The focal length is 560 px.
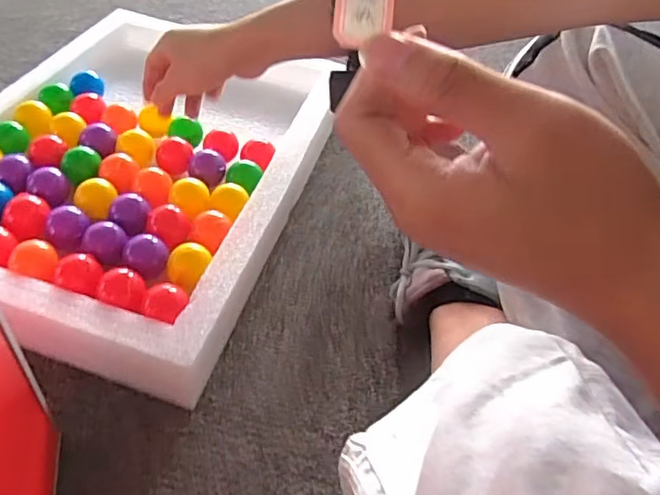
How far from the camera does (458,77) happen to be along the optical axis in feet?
0.539

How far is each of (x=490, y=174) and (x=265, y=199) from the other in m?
0.345

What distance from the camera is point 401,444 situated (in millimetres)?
354

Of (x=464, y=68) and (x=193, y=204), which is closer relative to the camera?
(x=464, y=68)

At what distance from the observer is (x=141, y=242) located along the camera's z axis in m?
0.453

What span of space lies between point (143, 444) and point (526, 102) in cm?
36.5

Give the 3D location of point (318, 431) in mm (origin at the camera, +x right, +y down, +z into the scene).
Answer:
(-9, 136, 439)

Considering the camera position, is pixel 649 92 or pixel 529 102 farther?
pixel 649 92

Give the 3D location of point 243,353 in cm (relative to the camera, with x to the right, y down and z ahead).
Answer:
(-7.2, 8.6, 47.1)

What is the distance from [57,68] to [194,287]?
35.4cm

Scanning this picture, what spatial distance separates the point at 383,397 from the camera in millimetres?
463

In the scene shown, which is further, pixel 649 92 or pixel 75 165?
pixel 75 165

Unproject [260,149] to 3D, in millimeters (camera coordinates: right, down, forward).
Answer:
(-71, -100, 558)

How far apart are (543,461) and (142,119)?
475 millimetres

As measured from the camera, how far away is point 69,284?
0.424m

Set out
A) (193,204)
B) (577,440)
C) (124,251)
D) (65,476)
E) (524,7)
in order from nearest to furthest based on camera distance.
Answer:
(577,440) → (524,7) → (65,476) → (124,251) → (193,204)

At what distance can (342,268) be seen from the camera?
1.780 feet

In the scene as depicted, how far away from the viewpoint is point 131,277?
1.415 feet

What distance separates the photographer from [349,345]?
0.490m

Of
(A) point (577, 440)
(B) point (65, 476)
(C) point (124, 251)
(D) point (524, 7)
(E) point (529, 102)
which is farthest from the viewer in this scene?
(C) point (124, 251)

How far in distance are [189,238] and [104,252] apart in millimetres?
68

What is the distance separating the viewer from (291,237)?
1.846 ft

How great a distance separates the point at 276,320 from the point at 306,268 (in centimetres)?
6.5
